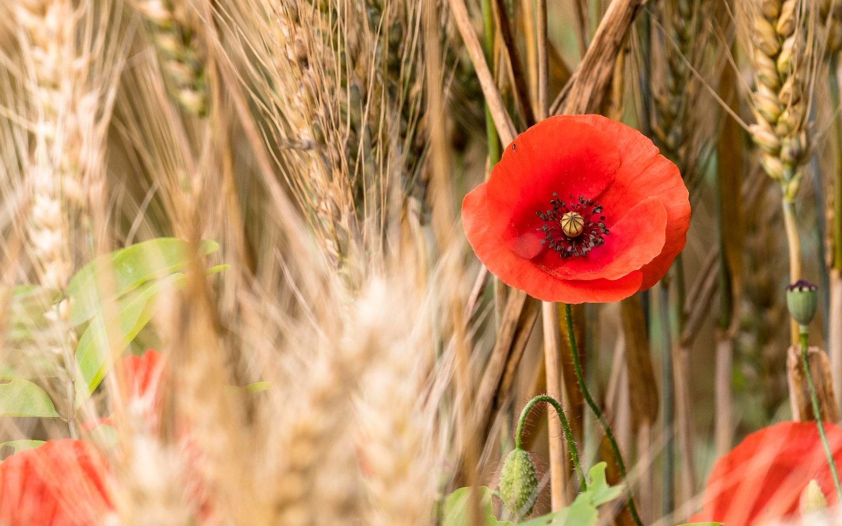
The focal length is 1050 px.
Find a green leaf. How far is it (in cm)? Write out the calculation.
Position in the image: (128, 273)
Edge pixels: (71, 296), (216, 242)
Apparent span = √((216 - 71)² + (296 - 242)²) = 155 px
True span ≈ 4.6 cm
Depth = focal length × true span / apparent span = 1050 × 4.6 / 155 = 31.2 cm
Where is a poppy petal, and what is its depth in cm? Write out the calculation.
Position in the image: (645, 184)
Edge pixels: (618, 122), (673, 258)
Apparent span = √((673 - 618)² + (258 - 122)²) = 147 px
True span ≈ 4.3 cm
Depth = focal length × true span / apparent span = 1050 × 4.3 / 147 = 30.7 cm
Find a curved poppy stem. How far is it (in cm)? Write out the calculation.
Position in the image: (563, 426)
Edge pixels: (528, 401), (587, 488)
Apparent span = √((587 - 528)² + (488 - 401)²) = 105 px
True span ≈ 2.8 cm
Depth = focal length × true span / apparent span = 1050 × 2.8 / 105 = 28.0 cm
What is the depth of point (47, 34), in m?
0.333
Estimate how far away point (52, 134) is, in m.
0.331
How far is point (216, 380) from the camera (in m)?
0.200
